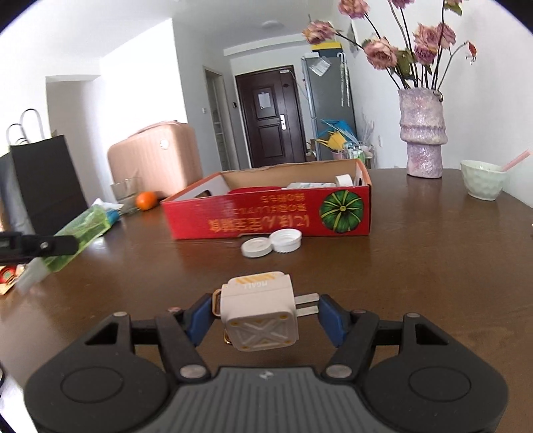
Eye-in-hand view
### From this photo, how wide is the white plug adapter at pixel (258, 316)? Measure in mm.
38

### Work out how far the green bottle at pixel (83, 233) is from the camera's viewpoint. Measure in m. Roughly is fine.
0.19

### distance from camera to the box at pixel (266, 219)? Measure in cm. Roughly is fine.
35

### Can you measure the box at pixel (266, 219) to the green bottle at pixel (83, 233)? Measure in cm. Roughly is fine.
24

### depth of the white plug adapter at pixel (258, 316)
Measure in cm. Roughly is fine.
12

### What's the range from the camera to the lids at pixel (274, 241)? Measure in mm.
316

